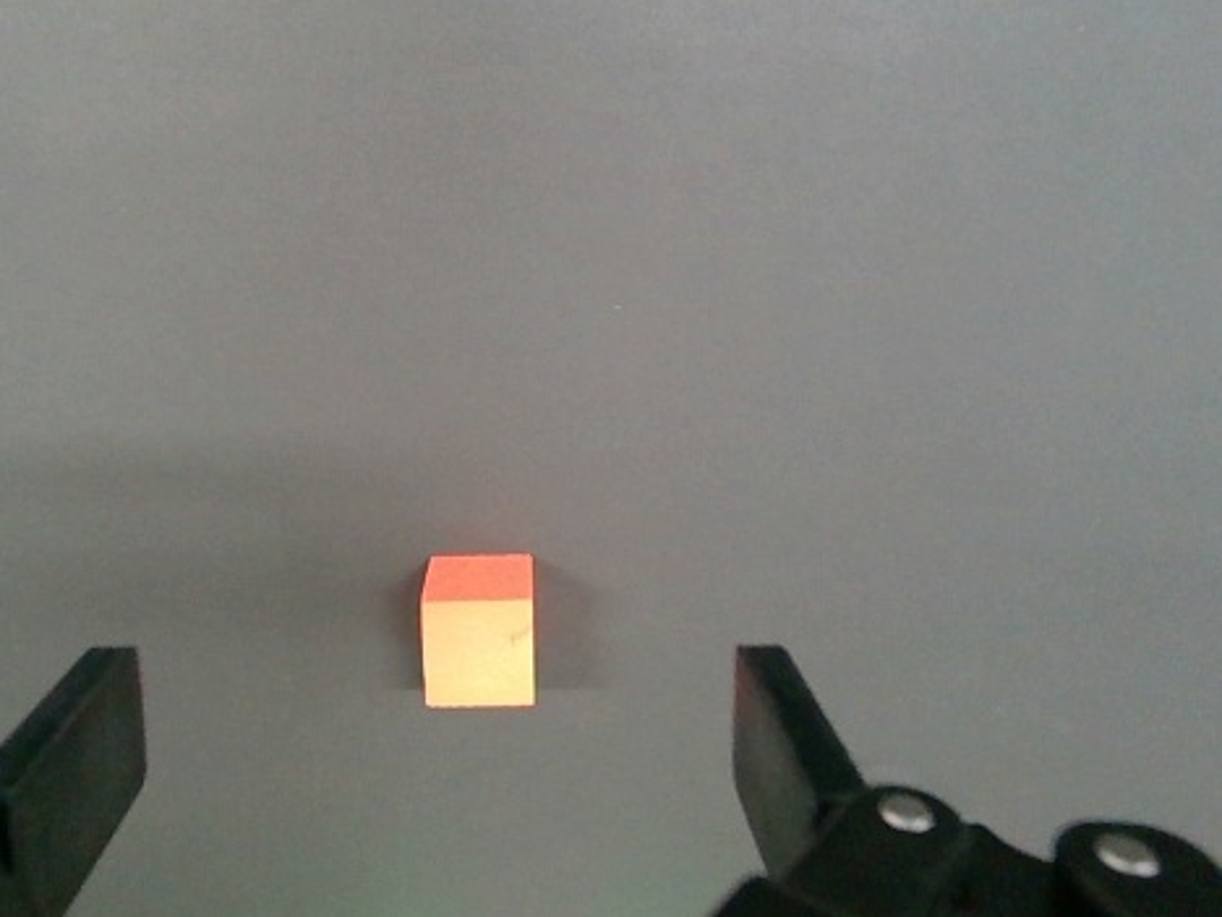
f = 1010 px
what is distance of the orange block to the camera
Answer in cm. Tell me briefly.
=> Approximately 55.7 centimeters.
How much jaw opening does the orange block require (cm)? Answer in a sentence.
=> I'd put it at 6.0 centimeters.
